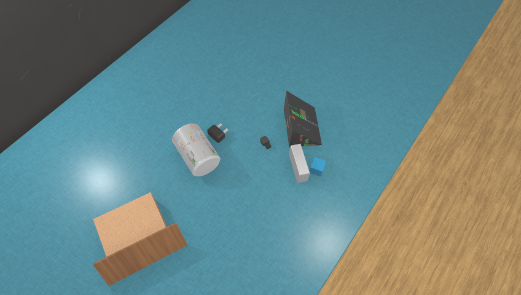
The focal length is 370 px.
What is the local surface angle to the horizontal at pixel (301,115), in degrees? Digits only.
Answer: 45
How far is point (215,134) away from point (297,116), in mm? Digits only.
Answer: 207
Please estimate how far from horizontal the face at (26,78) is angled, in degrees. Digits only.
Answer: 90
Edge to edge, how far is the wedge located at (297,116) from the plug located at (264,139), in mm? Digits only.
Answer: 46
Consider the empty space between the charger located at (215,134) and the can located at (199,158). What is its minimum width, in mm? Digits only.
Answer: 18
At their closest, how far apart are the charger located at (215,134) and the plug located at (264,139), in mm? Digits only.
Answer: 84
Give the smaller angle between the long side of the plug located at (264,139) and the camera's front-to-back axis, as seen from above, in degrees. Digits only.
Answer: 32
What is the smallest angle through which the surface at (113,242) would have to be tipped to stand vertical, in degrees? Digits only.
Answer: 90
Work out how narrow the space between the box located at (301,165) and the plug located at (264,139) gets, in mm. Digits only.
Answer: 48
